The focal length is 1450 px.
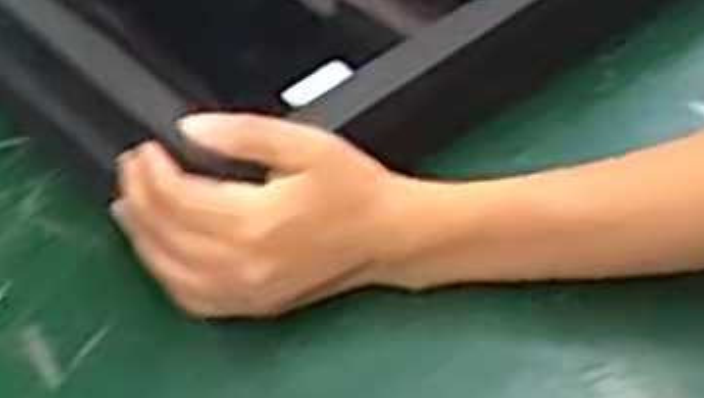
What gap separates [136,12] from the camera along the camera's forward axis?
68.2 cm

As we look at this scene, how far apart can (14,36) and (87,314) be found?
0.484 ft

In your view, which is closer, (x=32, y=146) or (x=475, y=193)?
(x=475, y=193)

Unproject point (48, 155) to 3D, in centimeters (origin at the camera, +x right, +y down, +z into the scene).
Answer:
(-14.4, -2.0, 67.7)

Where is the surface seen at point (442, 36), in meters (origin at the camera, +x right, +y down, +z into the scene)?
(0.040, -0.074, 0.662)

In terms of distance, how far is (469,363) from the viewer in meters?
0.604

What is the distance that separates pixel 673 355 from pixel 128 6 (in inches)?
11.46

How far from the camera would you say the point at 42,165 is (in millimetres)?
679

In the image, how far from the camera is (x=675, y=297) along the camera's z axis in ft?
2.049

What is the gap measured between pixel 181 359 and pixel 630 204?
0.637 ft

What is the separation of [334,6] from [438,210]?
0.127 meters

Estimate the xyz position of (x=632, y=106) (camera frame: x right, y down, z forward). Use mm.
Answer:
(135, -45, 730)

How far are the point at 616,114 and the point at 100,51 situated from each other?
0.838ft

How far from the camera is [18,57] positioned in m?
0.680

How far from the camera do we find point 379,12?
2.231 ft

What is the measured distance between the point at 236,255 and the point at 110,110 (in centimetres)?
10.2

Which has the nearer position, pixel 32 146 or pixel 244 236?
pixel 244 236

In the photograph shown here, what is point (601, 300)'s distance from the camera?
0.626 meters

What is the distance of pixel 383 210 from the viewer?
608 millimetres

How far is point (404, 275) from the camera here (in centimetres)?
62.4
